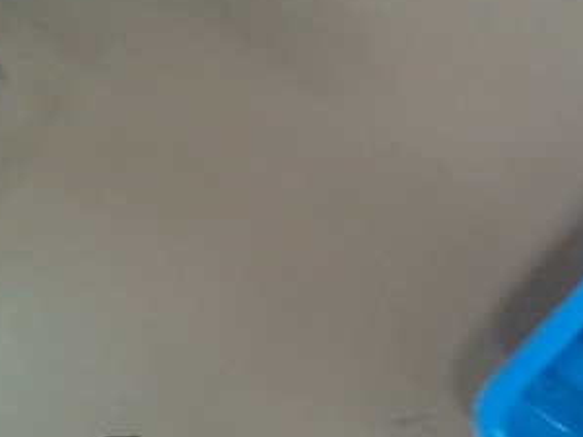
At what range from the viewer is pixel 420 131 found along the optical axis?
36.6 cm

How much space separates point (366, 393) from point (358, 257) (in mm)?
85

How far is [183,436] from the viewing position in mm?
478

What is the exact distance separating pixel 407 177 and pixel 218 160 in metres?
0.099

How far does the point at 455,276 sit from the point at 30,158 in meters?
0.240

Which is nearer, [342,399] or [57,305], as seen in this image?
[342,399]

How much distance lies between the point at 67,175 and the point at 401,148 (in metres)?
0.186

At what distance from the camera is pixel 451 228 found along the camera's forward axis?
379 mm

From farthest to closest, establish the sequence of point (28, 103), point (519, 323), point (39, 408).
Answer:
1. point (39, 408)
2. point (28, 103)
3. point (519, 323)

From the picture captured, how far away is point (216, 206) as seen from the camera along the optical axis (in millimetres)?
413

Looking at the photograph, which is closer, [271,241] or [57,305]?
[271,241]

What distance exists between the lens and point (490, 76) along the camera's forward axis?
13.60 inches

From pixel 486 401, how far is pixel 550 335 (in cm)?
5.0

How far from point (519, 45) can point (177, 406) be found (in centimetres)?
29.1

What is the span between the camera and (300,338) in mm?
428

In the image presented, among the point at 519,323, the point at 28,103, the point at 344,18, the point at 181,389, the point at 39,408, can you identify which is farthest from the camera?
the point at 39,408

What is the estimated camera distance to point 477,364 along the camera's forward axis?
40.3 centimetres

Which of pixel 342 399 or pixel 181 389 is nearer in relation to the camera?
pixel 342 399

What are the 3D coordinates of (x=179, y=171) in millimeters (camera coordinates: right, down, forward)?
(-57, -25, 412)

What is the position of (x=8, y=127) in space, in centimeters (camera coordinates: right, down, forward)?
(-15.0, -5.0, 43.3)

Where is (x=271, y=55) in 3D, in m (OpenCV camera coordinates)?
(-0.009, -0.080, 0.374)

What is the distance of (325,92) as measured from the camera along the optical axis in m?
0.372

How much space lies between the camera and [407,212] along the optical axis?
383 millimetres
